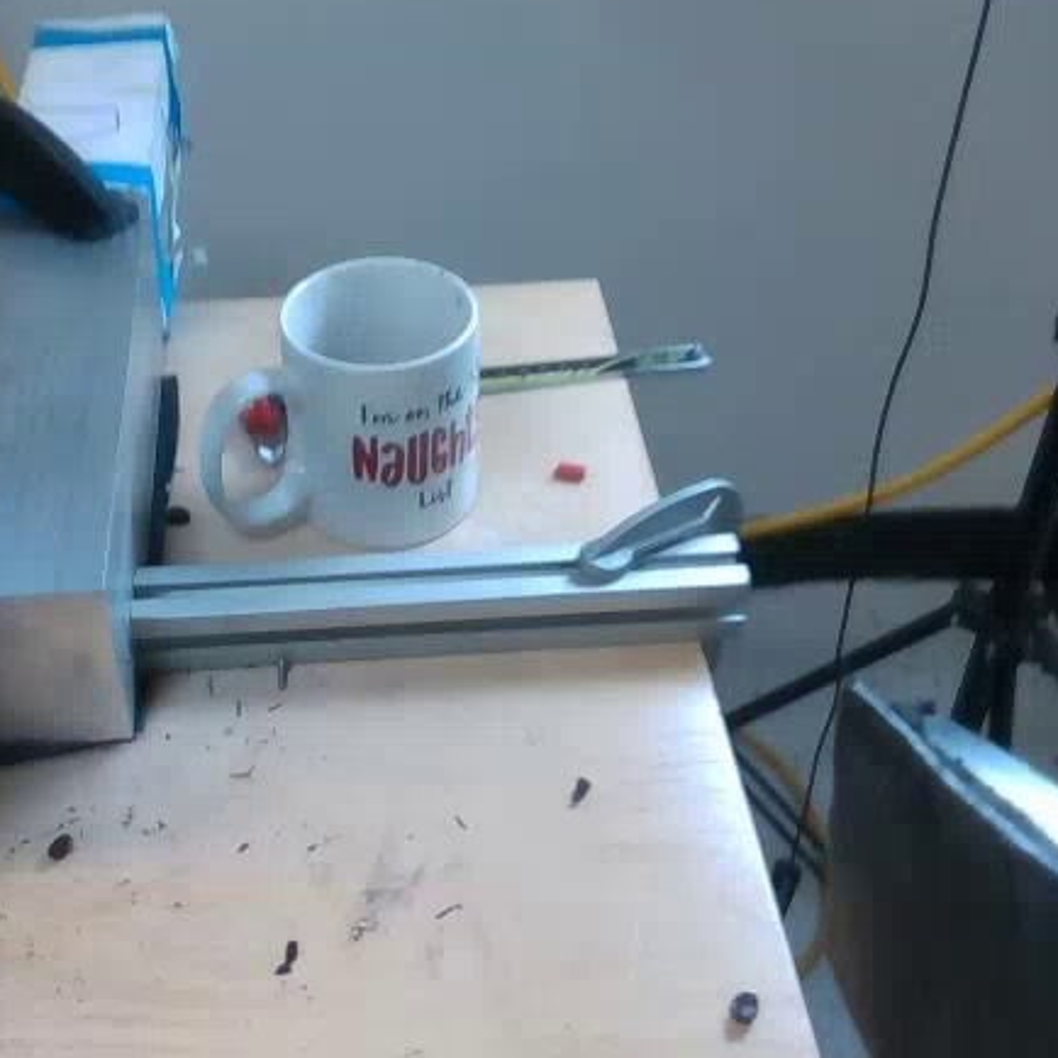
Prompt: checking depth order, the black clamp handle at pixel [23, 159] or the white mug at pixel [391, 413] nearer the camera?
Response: The white mug is closer to the camera.

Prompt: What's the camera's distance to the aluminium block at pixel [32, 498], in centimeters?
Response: 55.4 centimeters from the camera.

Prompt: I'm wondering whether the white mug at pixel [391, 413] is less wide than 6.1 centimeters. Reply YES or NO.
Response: NO

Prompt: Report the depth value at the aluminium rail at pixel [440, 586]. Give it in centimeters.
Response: 58.3 centimeters.

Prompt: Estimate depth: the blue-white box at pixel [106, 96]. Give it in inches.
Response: Somewhere near 31.9 inches.

